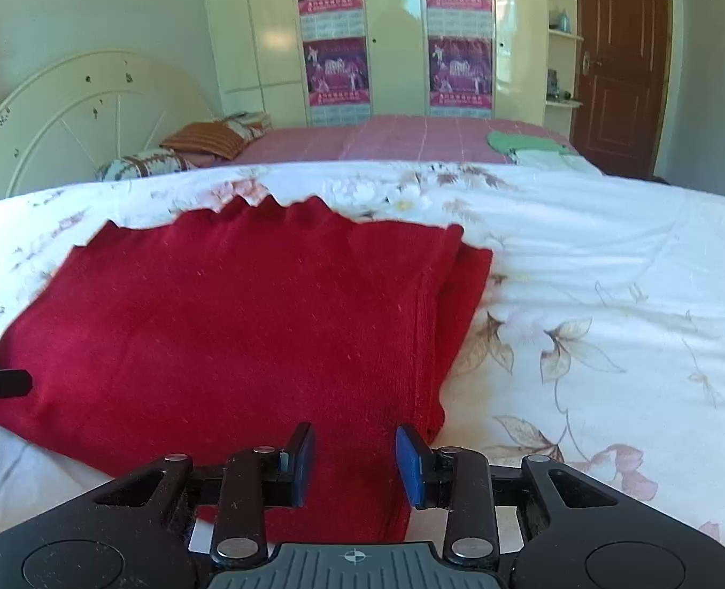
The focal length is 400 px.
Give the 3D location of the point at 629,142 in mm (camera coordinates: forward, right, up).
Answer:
(2497, 2104, 1266)

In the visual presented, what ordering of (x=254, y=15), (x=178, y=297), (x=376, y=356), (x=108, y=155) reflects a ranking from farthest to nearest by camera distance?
(x=254, y=15) → (x=108, y=155) → (x=178, y=297) → (x=376, y=356)

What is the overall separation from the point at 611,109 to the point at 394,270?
124.17 inches

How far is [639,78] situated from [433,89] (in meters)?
1.72

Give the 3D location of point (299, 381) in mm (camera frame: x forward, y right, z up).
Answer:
(193, -31, -43)

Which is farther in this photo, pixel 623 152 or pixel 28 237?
pixel 623 152

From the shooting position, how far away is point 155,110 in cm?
166.8

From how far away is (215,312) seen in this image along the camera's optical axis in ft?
0.83

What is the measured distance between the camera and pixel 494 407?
0.642 ft

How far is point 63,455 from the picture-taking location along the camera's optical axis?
0.583 feet

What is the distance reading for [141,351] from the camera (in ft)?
0.73

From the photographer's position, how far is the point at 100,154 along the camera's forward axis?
1.35m

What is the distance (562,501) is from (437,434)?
0.11m

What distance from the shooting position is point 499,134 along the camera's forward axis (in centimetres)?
150.3

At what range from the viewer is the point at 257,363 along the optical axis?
0.692 feet

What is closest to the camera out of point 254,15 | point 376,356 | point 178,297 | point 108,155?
point 376,356

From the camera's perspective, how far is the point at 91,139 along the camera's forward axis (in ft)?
4.21

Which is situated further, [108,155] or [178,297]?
[108,155]

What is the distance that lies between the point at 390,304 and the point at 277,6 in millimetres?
2550

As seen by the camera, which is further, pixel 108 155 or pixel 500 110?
pixel 500 110

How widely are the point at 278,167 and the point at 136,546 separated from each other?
1.676 ft

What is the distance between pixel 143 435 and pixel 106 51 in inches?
74.17

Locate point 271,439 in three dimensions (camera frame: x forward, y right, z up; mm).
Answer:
(161, -39, -62)
